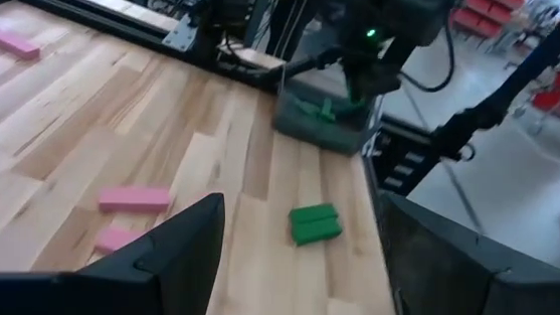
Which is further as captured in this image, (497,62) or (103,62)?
(497,62)

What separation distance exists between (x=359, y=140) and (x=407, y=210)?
540 millimetres

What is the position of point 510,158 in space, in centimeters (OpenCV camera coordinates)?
(236.8, 1.0, 335.7)

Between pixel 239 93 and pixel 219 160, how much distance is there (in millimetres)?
212

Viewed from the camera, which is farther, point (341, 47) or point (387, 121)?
point (387, 121)

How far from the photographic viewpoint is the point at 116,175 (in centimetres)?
40.7

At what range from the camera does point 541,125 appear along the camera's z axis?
15.095 feet

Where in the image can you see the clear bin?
(319, 125)

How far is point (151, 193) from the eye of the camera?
1.286ft

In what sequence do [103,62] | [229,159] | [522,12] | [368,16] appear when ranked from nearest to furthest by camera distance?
[368,16] → [229,159] → [103,62] → [522,12]

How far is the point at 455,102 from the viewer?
3889 mm

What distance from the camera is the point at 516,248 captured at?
222.7cm

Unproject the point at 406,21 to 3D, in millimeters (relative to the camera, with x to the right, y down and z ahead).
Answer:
(153, -164, 392)

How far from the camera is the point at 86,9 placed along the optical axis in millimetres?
656

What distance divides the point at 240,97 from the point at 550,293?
2.056 ft

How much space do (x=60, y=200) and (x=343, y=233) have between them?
0.36 metres

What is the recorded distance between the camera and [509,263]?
2.49 inches

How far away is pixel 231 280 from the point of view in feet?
1.20
